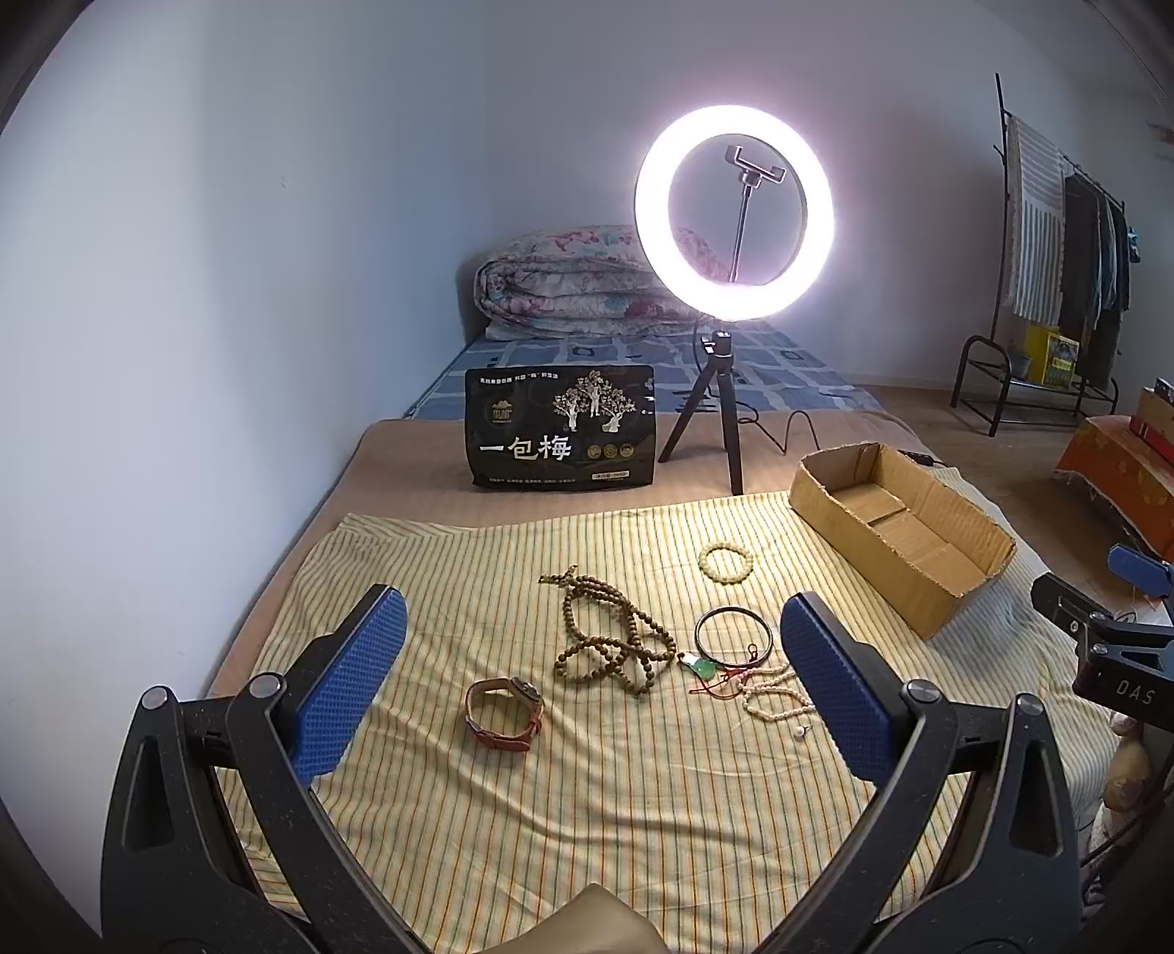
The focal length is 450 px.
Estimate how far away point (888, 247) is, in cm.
152.2
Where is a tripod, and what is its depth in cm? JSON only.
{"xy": [719, 365], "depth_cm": 53.4}
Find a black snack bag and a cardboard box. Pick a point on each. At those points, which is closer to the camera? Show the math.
Black snack bag: pixel (556, 425), depth: about 54.9 cm
Cardboard box: pixel (915, 538), depth: about 43.9 cm
Comparison: 43.9 < 54.9
Closer to the camera: cardboard box
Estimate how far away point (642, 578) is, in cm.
43.0
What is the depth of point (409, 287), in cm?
85.4
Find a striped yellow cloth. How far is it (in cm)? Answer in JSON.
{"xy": [698, 809], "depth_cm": 22.8}
